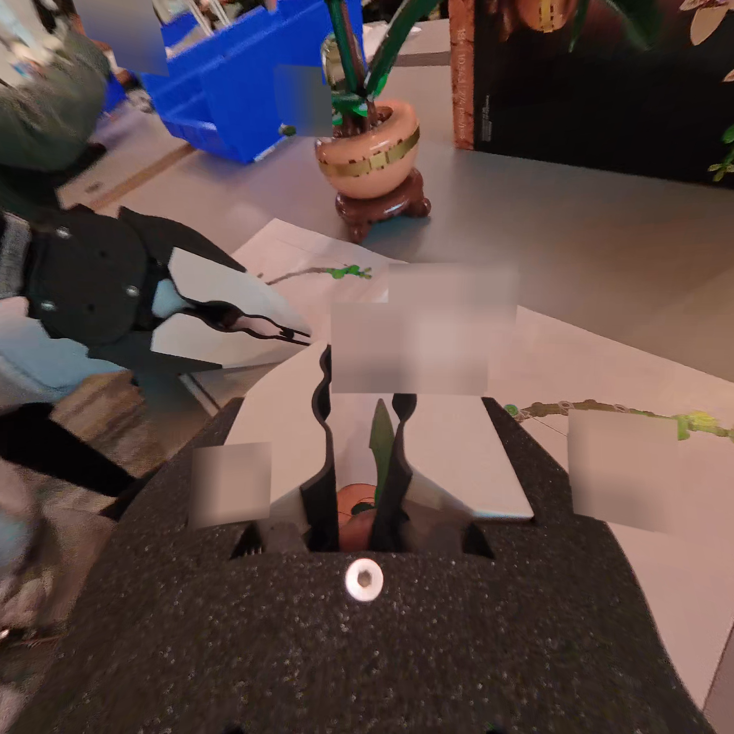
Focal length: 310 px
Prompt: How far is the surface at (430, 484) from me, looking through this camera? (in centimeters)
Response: 6.8 cm

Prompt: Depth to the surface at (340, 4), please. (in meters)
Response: 0.181 m

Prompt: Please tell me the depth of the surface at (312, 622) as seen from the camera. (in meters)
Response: 0.045 m

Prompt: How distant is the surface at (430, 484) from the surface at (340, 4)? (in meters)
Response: 0.265 m

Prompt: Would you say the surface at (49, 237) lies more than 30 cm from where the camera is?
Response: no

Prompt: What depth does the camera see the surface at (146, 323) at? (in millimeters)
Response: 186 mm

